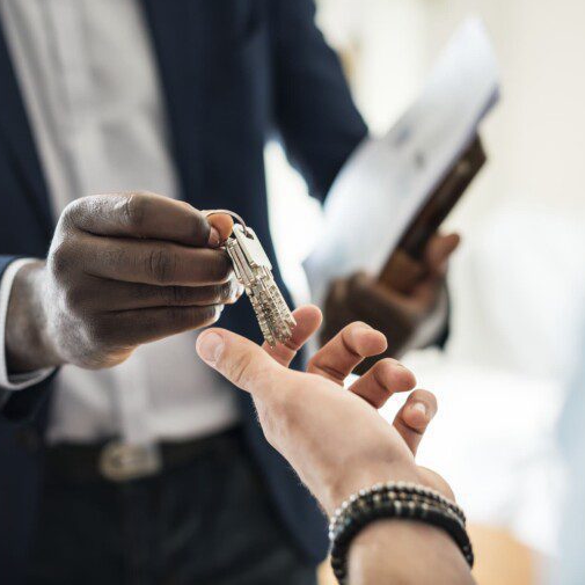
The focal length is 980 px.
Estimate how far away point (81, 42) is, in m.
0.693
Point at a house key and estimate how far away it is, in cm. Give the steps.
Position in the image: (258, 282)
Endpoints: (228, 211), (284, 342)
Apparent size = √((284 − 228)² + (342 − 211)²) = 142 px
Actual size ≈ 6.9 cm
Depth = focal length × actual size ÷ apparent size = 980 × 6.9 ÷ 142 = 47.6 cm
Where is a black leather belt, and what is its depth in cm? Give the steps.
Position in the image: (132, 456)
Endpoints: (44, 466), (239, 445)
Apparent size = √((239 − 44)² + (466 − 445)²) = 196 px
Actual size ≈ 14.9 cm
Depth = focal length × actual size ÷ apparent size = 980 × 14.9 ÷ 196 = 74.5 cm
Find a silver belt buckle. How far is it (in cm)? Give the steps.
Position in the image: (129, 461)
Endpoints: (99, 462), (160, 460)
Apparent size = √((160 − 99)² + (462 − 460)²) = 61 px
Actual size ≈ 4.7 cm
Depth = focal length × actual size ÷ apparent size = 980 × 4.7 ÷ 61 = 75.5 cm
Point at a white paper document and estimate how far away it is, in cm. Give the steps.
Position in the image: (404, 162)
Endpoints: (314, 299), (490, 44)
Apparent size = √((490 − 314)² + (299 − 44)²) = 310 px
Actual size ≈ 19.7 cm
Depth = focal length × actual size ÷ apparent size = 980 × 19.7 ÷ 310 = 62.3 cm
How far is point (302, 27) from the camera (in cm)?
79.4
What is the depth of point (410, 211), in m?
0.611
